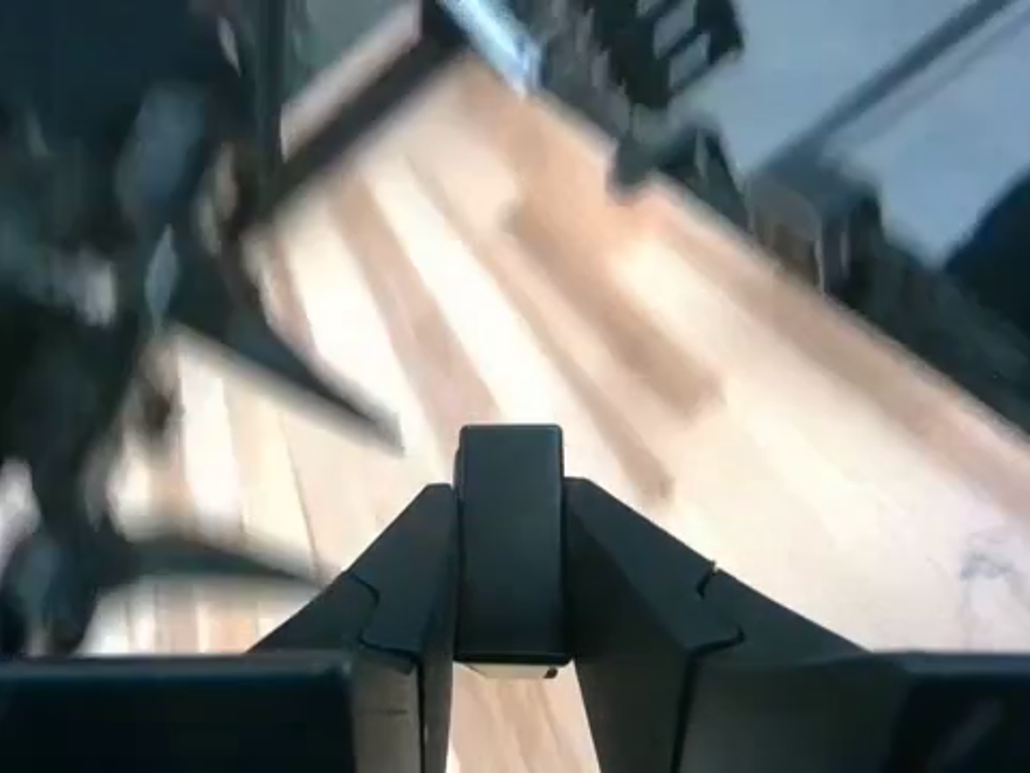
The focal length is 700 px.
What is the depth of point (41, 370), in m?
0.176
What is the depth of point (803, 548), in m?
0.258
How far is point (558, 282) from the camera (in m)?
0.415
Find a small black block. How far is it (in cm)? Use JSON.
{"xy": [507, 484], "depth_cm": 9.7}
